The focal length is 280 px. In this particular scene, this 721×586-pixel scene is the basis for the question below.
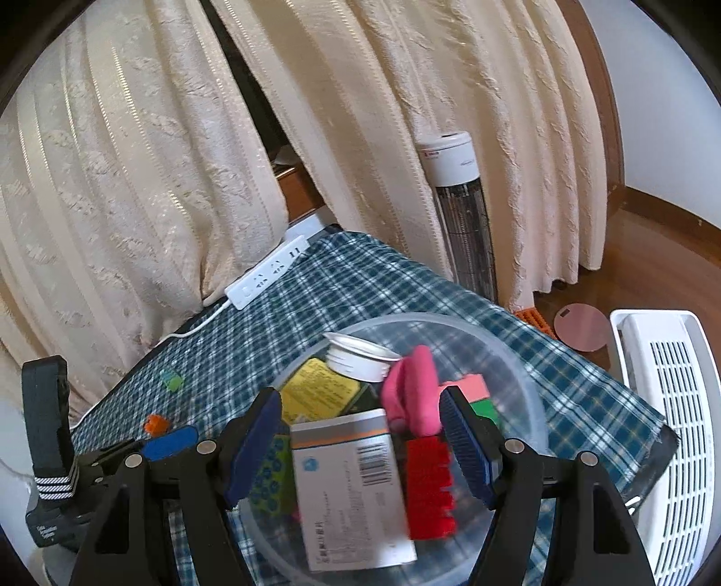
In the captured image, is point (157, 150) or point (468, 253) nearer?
point (157, 150)

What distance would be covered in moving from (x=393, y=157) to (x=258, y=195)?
243 mm

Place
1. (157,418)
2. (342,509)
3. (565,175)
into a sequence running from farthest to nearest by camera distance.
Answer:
(565,175) → (157,418) → (342,509)

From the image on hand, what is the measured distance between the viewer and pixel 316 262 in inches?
19.19

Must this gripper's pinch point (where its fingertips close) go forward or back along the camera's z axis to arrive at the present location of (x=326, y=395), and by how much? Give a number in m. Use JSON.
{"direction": "forward", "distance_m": 0.077}

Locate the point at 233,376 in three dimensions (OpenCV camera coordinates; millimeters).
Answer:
(-169, 78, 333)

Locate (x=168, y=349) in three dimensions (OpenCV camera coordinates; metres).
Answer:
(-0.431, 0.071, 0.506)

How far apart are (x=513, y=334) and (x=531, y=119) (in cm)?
83.4

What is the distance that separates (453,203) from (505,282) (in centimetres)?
46.7

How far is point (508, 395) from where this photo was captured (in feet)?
0.532

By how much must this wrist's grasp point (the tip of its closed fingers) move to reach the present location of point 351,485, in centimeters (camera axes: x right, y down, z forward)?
(-0.7, 6.2, 1.3)

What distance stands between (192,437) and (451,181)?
1.887ft

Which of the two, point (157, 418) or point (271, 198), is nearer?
point (157, 418)

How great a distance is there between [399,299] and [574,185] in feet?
3.204

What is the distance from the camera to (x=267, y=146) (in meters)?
0.514

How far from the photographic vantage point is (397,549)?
4.48 inches

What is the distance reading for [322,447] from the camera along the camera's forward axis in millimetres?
159

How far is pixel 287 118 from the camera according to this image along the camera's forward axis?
423 mm

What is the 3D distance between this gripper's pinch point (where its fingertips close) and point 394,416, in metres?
0.062

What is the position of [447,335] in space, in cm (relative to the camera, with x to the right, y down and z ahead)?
(7.7, 1.6, 24.4)

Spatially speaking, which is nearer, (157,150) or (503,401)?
(503,401)

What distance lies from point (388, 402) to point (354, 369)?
0.115 feet

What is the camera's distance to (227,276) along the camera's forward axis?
0.466 m

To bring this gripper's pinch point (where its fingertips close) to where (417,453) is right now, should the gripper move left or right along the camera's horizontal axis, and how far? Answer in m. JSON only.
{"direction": "right", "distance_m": 0.031}

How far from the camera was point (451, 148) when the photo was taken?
0.441m

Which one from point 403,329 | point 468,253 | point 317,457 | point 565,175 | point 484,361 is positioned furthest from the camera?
point 565,175

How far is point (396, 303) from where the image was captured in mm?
309
